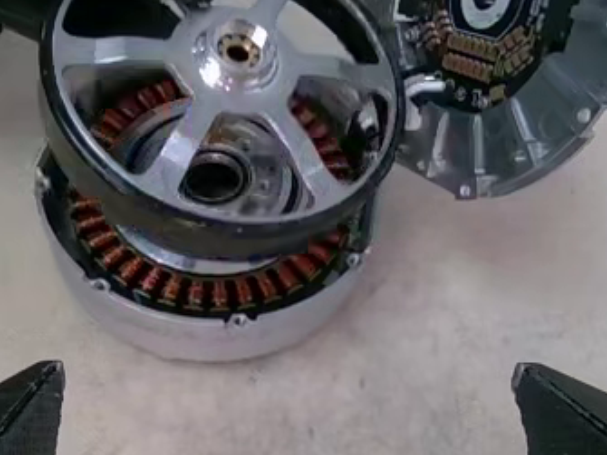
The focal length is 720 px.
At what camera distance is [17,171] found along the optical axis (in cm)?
20.8

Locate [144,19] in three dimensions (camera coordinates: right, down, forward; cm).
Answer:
(-3.4, -4.4, 15.3)

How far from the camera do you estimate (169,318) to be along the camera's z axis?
0.16m

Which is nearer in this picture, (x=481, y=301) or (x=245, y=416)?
(x=245, y=416)

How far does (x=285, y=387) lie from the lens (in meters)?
0.19

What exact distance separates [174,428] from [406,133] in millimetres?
95

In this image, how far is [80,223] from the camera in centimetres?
17.4

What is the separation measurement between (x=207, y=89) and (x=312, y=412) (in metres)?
0.09

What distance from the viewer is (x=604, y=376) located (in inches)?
8.03

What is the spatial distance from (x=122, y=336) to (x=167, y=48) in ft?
0.24

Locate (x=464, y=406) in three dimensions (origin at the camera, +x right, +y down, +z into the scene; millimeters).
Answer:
(42, 47, 193)

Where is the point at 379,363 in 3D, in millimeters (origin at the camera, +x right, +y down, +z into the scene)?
(20, 36, 195)

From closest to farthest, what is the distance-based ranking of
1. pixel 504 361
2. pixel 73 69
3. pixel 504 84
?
pixel 73 69 < pixel 504 84 < pixel 504 361

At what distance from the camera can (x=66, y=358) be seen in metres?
0.18

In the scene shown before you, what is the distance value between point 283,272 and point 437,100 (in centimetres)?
5.6

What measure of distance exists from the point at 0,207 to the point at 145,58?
0.271 ft

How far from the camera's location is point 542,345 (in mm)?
206

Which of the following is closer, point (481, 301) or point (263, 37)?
point (263, 37)

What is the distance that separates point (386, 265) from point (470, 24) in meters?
0.07

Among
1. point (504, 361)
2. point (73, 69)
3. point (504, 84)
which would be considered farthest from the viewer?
point (504, 361)

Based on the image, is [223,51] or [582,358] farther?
[582,358]

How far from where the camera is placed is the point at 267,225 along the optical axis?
145 mm

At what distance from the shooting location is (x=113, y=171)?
0.442ft
